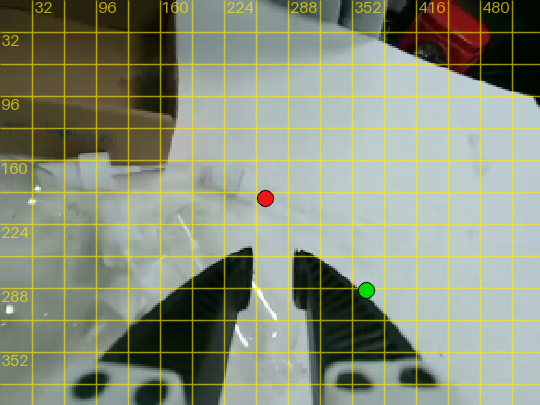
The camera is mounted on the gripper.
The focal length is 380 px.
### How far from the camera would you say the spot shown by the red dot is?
About 264 millimeters.

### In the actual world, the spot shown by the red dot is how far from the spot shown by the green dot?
About 91 millimeters.

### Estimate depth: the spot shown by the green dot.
About 255 millimeters.

